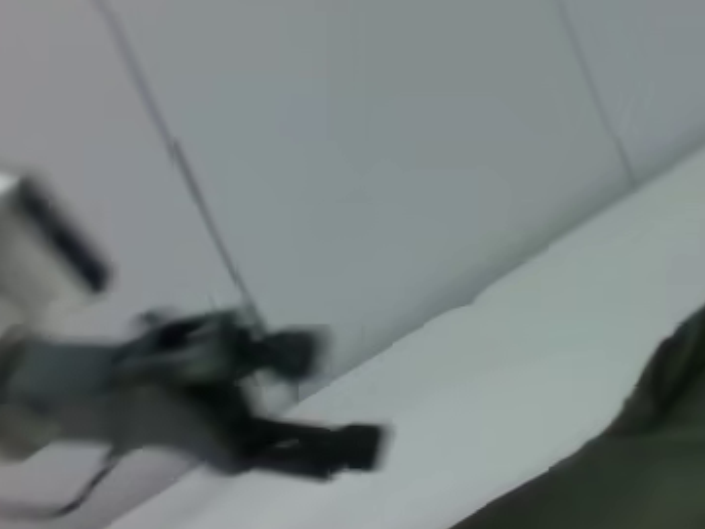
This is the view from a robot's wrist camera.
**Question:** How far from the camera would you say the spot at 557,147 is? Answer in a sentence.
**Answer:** The camera depth at the spot at 557,147 is 1094 millimetres.

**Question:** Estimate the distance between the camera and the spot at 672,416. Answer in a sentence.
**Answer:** Measured from the camera, the spot at 672,416 is 594 millimetres away.

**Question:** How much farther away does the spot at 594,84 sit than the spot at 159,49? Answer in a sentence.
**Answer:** Subtracting the depth of the spot at 159,49 from that of the spot at 594,84 gives 176 millimetres.

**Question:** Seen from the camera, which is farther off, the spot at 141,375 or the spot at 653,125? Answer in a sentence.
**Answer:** Of the spot at 141,375 and the spot at 653,125, the one with the larger depth is the spot at 653,125.

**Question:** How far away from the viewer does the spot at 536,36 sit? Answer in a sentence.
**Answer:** From the viewpoint of this photo, the spot at 536,36 is 1081 millimetres away.

